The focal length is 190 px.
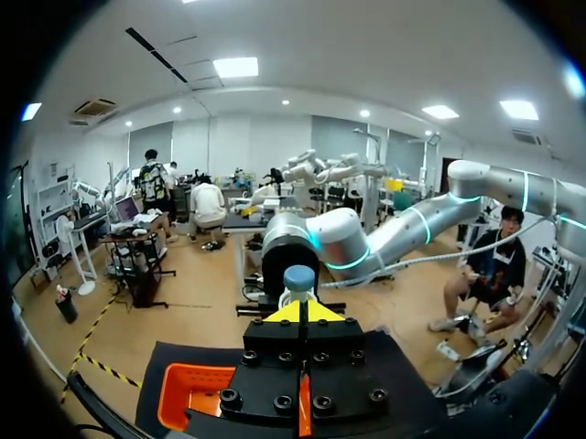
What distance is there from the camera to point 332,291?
6.191 feet

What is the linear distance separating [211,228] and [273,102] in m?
2.88

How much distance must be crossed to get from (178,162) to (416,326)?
5.71 metres

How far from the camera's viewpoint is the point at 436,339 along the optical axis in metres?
1.15

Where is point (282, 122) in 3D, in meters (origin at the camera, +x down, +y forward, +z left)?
(-2.701, 4.356, 0.505)

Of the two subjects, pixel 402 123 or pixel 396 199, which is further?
pixel 402 123

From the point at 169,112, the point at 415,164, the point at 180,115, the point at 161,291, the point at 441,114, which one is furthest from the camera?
the point at 415,164

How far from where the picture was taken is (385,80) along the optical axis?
6.945 ft

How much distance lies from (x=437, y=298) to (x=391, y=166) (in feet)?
15.25

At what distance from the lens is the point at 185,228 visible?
2975 millimetres

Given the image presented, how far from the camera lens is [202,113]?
11.835ft

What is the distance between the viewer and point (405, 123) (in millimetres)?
4029

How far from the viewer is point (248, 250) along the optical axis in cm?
216.8

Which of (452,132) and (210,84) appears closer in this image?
(210,84)

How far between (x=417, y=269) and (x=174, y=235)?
3941mm

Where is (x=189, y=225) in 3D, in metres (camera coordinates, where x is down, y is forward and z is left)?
(-0.060, 2.746, 1.819)

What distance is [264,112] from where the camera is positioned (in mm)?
4114

